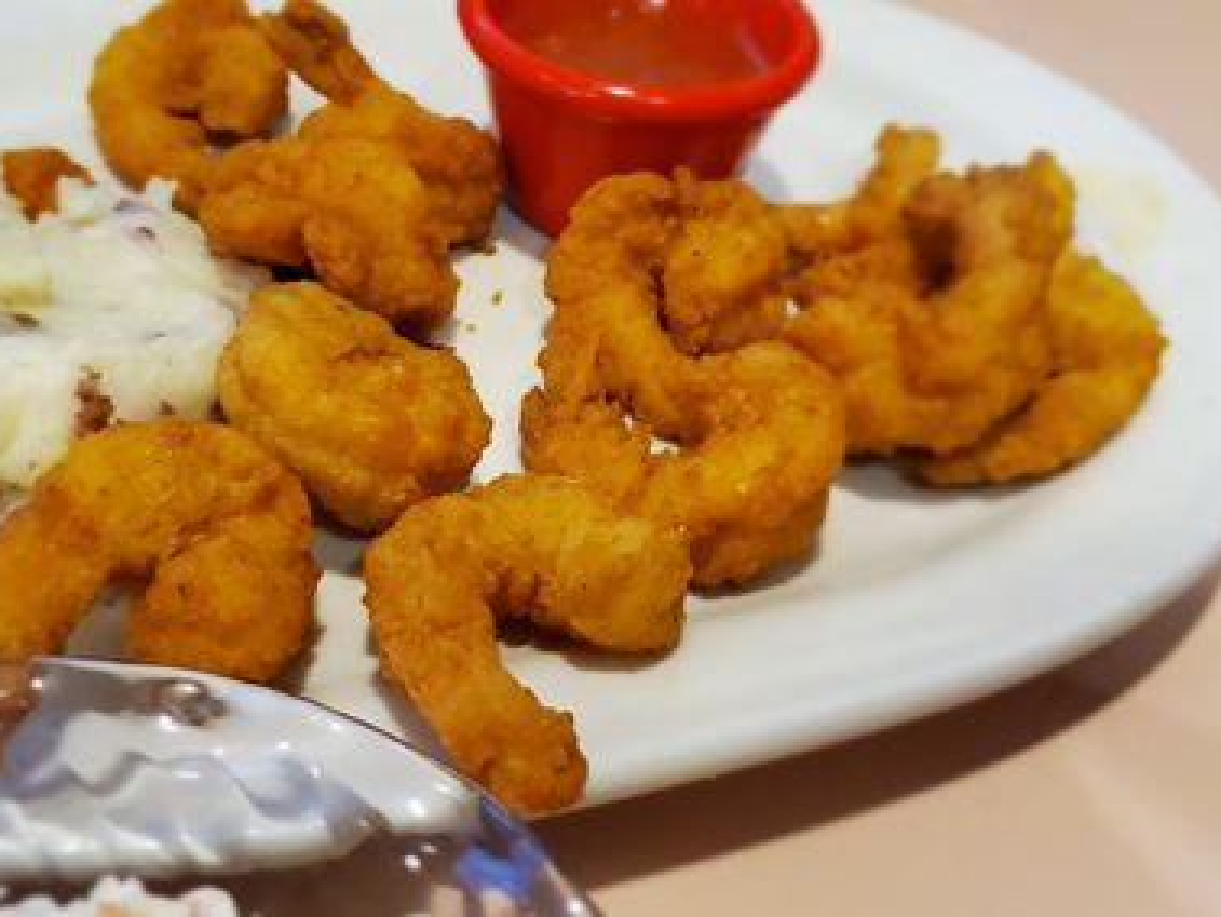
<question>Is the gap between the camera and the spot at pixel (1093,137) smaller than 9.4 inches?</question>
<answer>No</answer>
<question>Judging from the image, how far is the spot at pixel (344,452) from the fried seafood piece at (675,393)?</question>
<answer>3 inches</answer>
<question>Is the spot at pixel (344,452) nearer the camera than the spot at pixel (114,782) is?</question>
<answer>No</answer>
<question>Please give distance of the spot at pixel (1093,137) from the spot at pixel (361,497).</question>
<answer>8 inches</answer>
